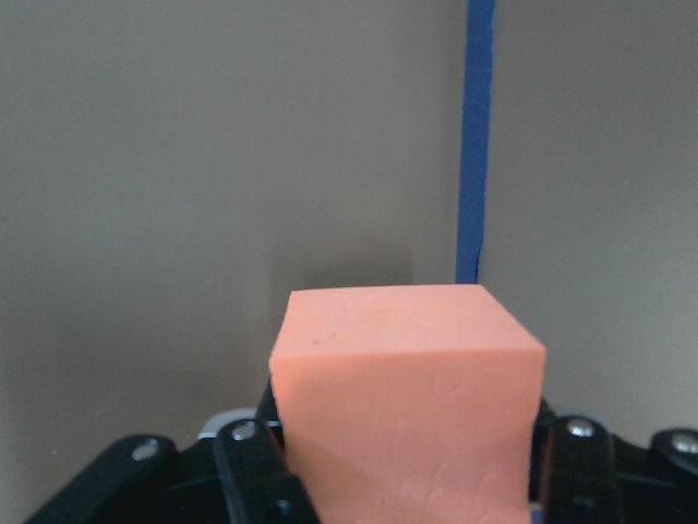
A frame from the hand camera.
<question>camera to the spot at <226, 389> longer than camera to the spot at <408, 318>? Return JSON.</question>
<answer>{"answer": true}</answer>
<question>camera to the spot at <670, 209> longer than camera to the spot at <409, 449>? Return JSON.</question>
<answer>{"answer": true}</answer>
<question>Give me the range from the camera to the spot at <429, 91>. Answer in cm. Return JSON.</question>
<answer>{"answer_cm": 17.2}</answer>
<question>Give me the range from the camera to the spot at <289, 138>. Answer in cm. Return JSON.</question>
<answer>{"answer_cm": 17.0}</answer>
<question>Let me know the depth of the spot at <46, 456>. Answer in cm. Return JSON.</question>
<answer>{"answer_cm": 18.0}</answer>
